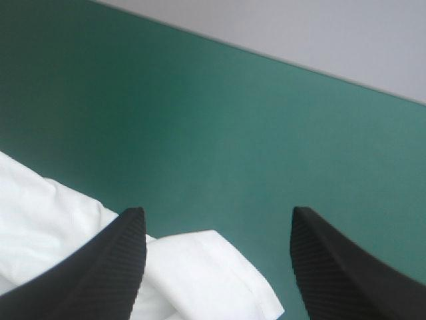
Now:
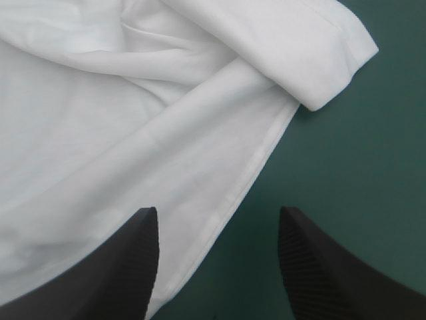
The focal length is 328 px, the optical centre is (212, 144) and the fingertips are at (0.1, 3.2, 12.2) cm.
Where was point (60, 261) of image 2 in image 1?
out of view
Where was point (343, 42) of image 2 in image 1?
[257, 306]
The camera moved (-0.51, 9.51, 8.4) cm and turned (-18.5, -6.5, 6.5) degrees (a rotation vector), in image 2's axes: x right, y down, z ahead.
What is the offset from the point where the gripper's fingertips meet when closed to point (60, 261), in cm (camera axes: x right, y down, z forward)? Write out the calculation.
Same point in image 1: out of view, so can't triangulate
Depth by eye ≈ 22.4 cm
Right of the camera ≈ -10.2 cm
Down from the camera ≈ 7.9 cm
Offset = (right, down, depth) − fingertips = (-10.2, 7.9, 22.4) − (0.1, 3.2, 12.2) = (-10.3, 4.7, 10.2) cm
If I closed now, would that point be between the fingertips? no
